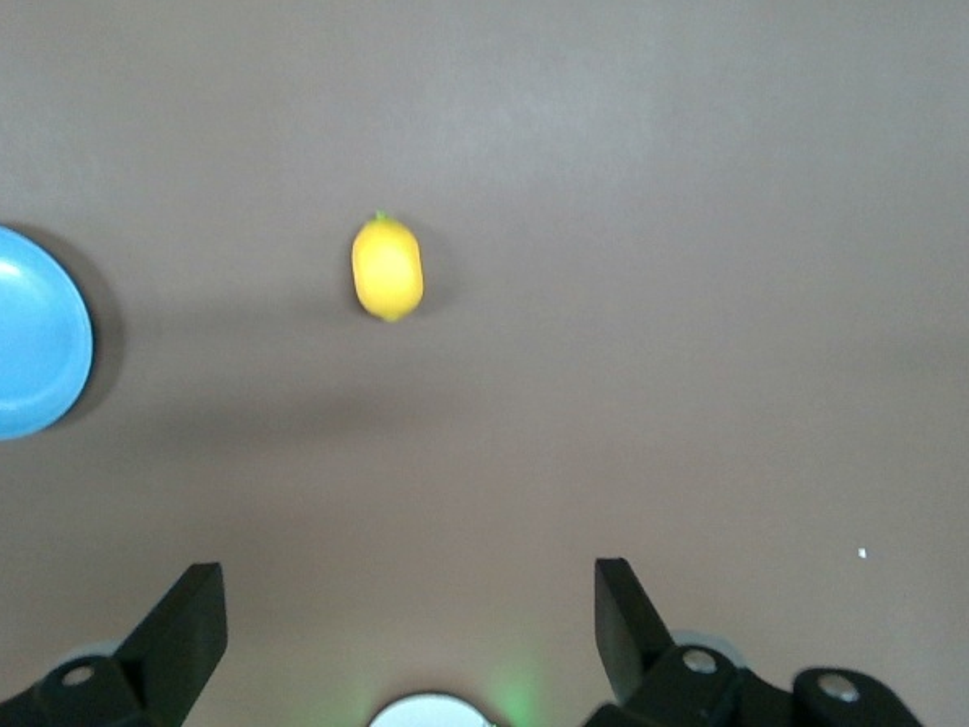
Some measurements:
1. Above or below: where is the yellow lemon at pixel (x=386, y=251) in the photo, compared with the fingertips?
Above.
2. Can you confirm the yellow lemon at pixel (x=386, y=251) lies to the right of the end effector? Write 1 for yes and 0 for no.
0
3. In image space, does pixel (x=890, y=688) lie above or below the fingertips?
Below.
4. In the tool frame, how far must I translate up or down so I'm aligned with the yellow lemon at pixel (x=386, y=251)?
Up by 90 mm.
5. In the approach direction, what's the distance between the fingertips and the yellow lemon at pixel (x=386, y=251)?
369 mm.
